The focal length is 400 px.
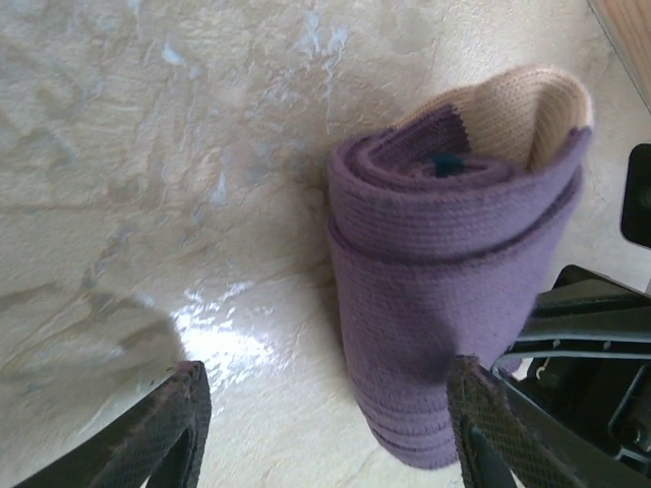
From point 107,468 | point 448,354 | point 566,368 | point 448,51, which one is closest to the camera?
point 107,468

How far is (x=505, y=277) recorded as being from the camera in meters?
0.091

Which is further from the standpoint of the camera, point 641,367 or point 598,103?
point 598,103

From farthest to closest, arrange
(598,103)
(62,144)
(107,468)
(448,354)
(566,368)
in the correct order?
(598,103)
(566,368)
(448,354)
(62,144)
(107,468)

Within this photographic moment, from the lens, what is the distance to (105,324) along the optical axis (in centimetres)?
8.9

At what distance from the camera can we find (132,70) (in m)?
0.080

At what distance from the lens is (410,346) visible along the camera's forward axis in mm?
101

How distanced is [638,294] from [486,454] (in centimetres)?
11.2

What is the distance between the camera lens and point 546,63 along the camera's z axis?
0.537 feet

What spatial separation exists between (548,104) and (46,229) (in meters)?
0.114

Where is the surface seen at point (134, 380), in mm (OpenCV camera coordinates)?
(-46, 34, 96)

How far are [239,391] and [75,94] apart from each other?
8.6 centimetres

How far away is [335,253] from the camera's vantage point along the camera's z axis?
0.340ft

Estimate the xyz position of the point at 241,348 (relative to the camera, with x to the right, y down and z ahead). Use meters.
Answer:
(-0.023, 0.030, 0.112)

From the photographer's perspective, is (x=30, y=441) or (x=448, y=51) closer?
(x=30, y=441)

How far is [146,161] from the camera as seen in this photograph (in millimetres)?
86

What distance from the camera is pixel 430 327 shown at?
96 mm

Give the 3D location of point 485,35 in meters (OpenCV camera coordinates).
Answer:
(0.058, -0.072, 0.138)

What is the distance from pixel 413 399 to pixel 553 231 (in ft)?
0.189

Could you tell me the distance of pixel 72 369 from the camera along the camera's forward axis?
8.7 centimetres

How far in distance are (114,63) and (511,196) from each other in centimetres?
8.4

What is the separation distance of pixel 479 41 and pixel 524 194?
8.3 centimetres

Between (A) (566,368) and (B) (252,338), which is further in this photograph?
(A) (566,368)
